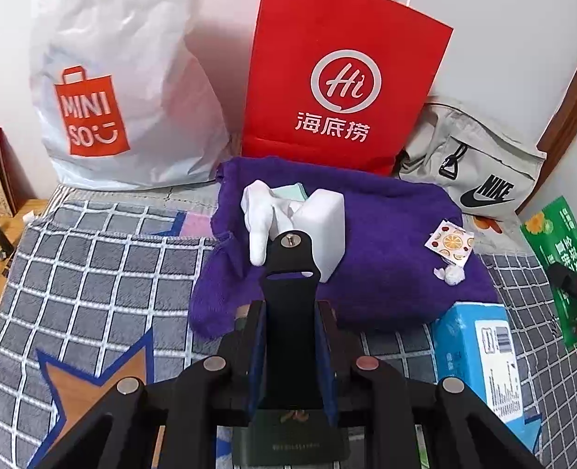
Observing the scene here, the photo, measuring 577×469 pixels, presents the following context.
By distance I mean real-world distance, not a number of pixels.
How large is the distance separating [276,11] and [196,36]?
161 millimetres

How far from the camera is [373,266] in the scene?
0.327 metres

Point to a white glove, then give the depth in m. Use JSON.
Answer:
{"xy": [259, 216], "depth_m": 0.281}

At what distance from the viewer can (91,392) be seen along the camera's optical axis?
0.176 meters

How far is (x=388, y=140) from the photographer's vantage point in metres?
0.363

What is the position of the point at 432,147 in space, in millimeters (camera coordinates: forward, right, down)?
(392, 224, -136)

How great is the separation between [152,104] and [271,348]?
0.756 ft

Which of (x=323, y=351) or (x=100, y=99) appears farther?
(x=100, y=99)

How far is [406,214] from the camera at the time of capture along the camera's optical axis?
0.401 m

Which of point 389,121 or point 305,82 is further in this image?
point 389,121

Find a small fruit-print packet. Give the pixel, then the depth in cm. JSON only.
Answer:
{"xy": [450, 240], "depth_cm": 35.6}

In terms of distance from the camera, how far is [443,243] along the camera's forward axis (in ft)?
1.179

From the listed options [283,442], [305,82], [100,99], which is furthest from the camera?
[305,82]

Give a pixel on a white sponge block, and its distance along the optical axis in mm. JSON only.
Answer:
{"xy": [326, 226], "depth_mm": 251}

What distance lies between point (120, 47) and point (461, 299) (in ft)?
1.479

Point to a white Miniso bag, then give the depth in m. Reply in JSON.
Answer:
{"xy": [117, 91], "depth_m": 0.197}

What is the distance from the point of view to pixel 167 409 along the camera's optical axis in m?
0.062

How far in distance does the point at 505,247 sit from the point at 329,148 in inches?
15.36

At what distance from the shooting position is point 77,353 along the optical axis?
0.193 m

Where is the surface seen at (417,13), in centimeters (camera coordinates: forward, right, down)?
(22.5, 14.6, -25.1)

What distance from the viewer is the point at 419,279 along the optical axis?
330 mm

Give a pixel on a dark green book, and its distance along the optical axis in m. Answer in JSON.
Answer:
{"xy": [289, 439], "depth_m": 0.148}

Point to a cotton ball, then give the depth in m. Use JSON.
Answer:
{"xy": [449, 275], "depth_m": 0.325}
